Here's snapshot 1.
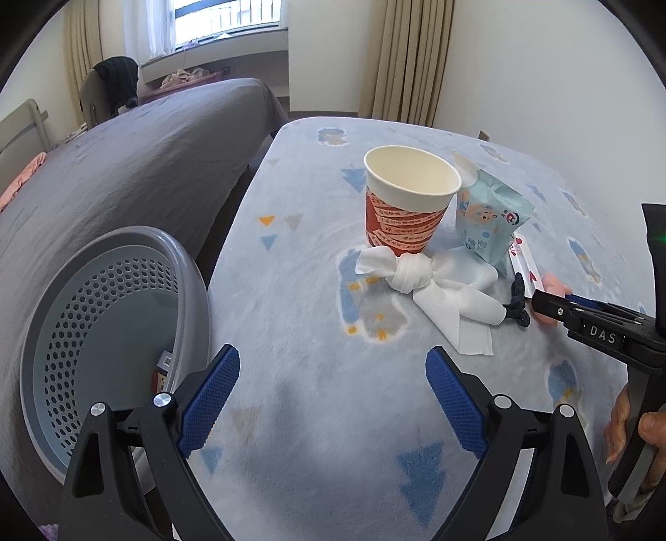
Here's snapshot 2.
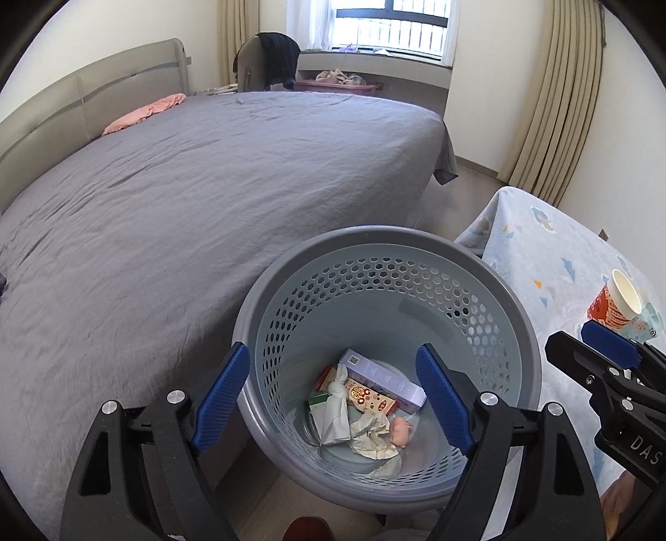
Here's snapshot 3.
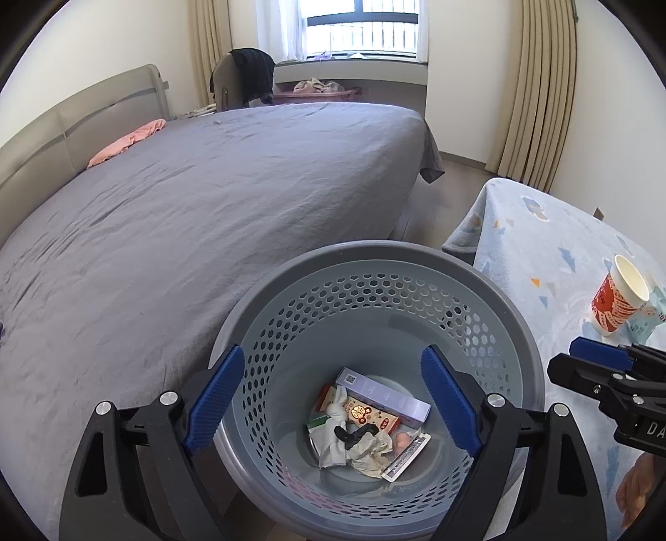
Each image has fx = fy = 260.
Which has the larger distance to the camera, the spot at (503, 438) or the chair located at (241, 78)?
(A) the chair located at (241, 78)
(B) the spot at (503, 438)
(A)
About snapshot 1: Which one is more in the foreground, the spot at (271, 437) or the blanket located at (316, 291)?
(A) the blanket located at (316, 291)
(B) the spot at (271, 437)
(B)
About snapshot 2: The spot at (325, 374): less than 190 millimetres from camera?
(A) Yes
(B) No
(B)
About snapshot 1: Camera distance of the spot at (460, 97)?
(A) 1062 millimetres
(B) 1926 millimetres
(A)
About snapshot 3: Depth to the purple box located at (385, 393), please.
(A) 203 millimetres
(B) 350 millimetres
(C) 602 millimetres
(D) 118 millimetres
(B)
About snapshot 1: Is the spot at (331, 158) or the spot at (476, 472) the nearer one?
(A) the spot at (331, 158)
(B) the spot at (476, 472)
(B)
